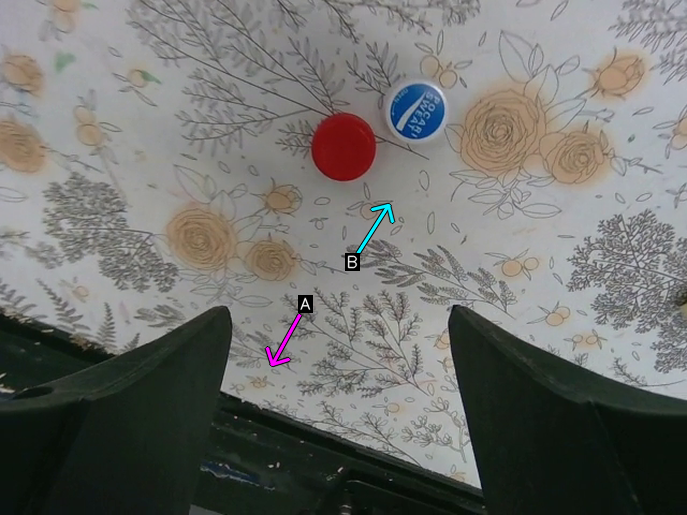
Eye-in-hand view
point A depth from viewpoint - 28.5 centimeters
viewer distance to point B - 22.8 centimeters
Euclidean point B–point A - 13.5 centimeters
